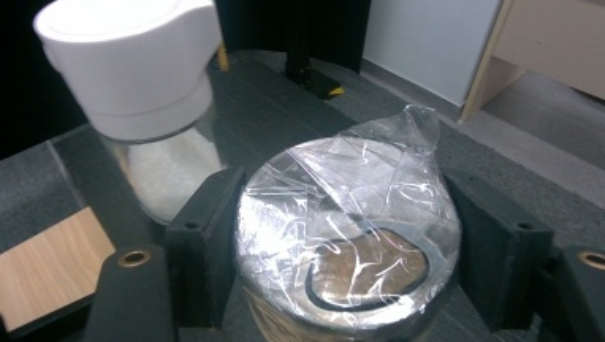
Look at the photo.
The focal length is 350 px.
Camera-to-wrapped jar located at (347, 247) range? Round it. 0.08 m
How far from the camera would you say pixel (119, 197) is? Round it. 0.27 m
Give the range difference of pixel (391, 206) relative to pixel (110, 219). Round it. -0.17 m
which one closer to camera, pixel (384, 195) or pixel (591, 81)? pixel (384, 195)
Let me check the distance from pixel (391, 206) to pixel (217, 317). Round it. 0.05 m
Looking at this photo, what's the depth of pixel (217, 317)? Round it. 0.08 m
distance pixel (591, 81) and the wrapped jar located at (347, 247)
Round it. 1.55 m
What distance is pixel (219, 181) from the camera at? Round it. 0.10 m
